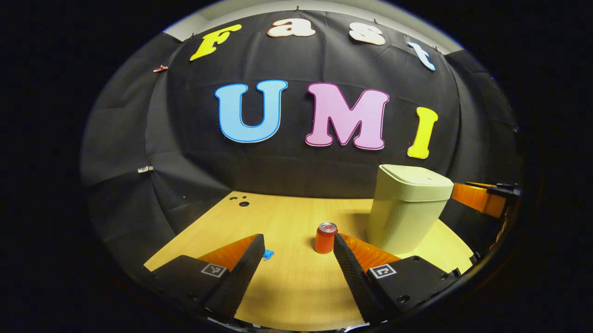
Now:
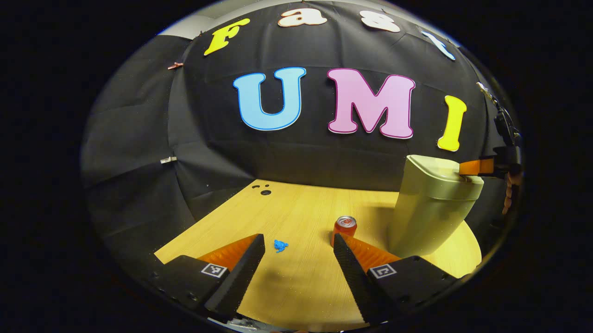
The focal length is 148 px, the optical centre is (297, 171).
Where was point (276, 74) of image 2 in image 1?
[258, 86]
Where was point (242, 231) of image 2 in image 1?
[227, 243]
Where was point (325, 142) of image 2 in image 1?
[302, 154]
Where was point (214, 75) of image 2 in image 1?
[197, 82]
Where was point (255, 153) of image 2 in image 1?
[232, 165]
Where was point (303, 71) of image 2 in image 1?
[284, 84]
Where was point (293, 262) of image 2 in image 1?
[282, 267]
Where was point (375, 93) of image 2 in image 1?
[351, 107]
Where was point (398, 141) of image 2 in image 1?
[370, 152]
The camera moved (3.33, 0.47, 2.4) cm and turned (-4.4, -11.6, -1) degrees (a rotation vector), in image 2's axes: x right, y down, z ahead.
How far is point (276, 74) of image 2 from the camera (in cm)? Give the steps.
Match in image 1: (258, 86)
Lens distortion: too large to triangulate
Estimated depth: about 48.6 cm
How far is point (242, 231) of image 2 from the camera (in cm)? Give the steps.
Match in image 1: (227, 243)
Lens distortion: too large to triangulate
Estimated depth: about 45.8 cm
